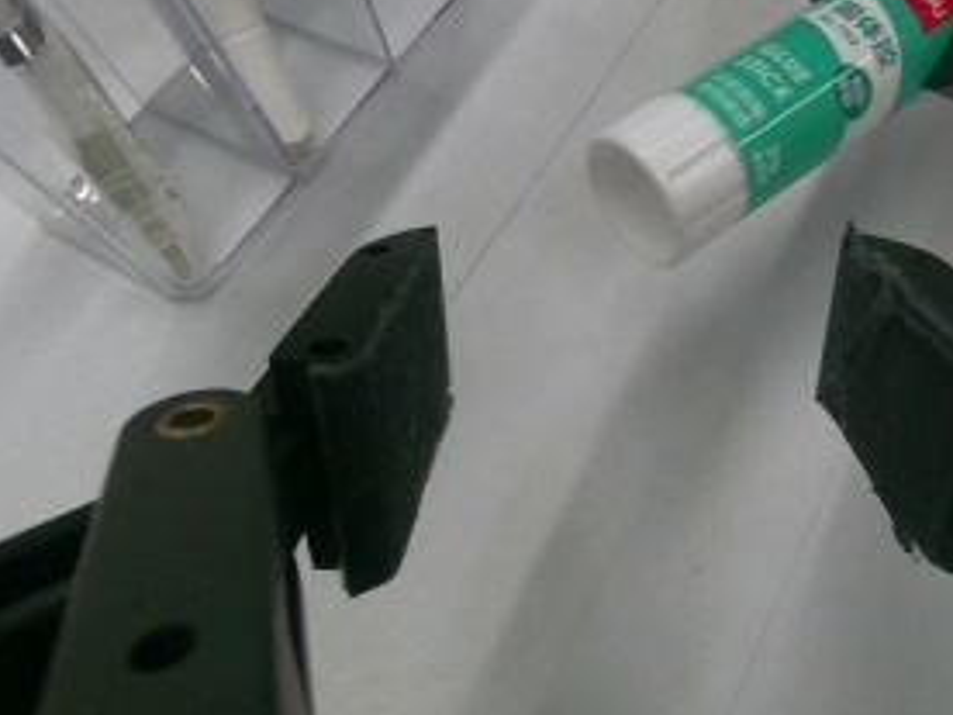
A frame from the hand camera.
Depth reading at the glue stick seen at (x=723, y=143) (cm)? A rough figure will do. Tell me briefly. 12 centimeters.
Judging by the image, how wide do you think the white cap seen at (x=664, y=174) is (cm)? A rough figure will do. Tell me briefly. Around 2 centimeters, I'd say.
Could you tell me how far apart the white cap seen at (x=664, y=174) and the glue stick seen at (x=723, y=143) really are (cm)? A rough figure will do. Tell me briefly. Somewhere around 1 centimeter.
